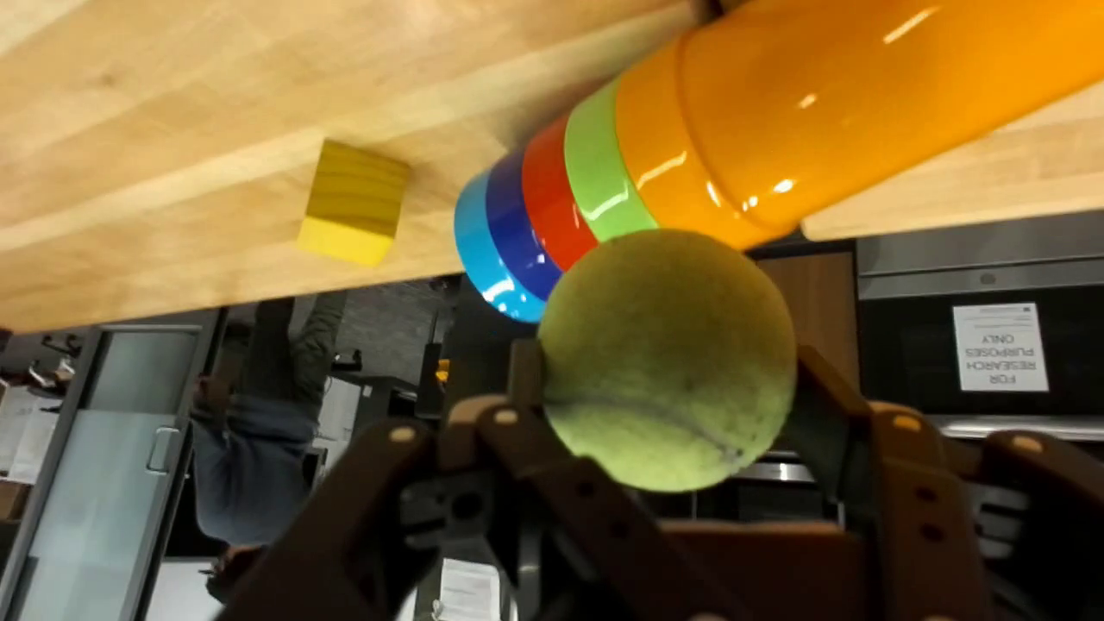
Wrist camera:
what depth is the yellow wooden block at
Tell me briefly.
Close to 0.359 meters.

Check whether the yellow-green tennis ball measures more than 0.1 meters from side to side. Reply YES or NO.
NO.

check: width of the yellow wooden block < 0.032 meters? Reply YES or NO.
NO.

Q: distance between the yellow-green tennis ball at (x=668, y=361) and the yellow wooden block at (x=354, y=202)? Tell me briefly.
Somewhere around 0.275 meters.

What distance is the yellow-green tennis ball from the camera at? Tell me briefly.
Roughly 0.131 meters from the viewpoint.

